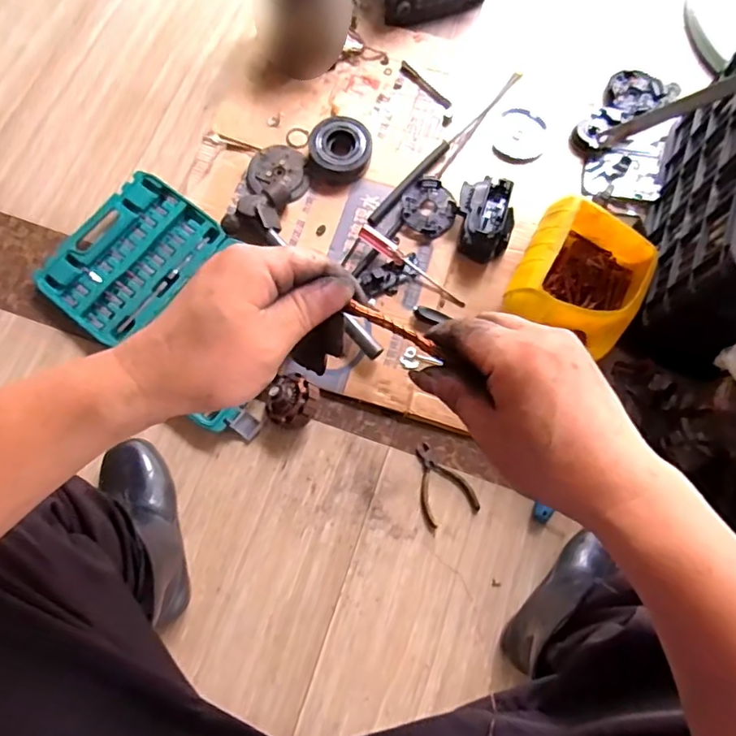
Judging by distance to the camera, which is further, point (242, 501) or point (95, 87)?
point (95, 87)

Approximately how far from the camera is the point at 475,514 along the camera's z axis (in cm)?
77.7

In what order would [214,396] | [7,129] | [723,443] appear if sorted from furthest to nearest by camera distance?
[7,129] → [723,443] → [214,396]

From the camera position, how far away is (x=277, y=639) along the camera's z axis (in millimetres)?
720

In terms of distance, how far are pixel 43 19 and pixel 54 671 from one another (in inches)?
47.05

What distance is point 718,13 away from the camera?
3.378ft

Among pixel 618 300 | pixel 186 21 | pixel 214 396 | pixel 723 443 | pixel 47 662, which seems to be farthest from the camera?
pixel 186 21

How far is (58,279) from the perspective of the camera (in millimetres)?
834

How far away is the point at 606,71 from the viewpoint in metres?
0.995

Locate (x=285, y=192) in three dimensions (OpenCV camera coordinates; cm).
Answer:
(-13.3, -28.4, 86.2)

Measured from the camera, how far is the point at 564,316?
2.498 ft

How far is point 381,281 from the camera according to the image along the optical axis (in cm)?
83.4

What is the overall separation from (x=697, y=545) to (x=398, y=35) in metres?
1.060

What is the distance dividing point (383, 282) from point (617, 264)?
1.216 feet

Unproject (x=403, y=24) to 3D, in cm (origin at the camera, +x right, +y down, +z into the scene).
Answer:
(6.8, -65.7, 102.2)

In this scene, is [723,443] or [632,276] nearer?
[723,443]

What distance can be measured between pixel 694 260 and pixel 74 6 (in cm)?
121.1

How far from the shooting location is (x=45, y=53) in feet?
3.290

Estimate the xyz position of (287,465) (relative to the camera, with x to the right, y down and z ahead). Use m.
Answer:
(-0.119, 0.144, 0.785)

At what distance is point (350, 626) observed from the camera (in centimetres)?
72.7

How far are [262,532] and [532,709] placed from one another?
43.7 centimetres

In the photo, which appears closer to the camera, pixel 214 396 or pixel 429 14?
pixel 214 396

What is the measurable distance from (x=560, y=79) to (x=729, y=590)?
101.3cm
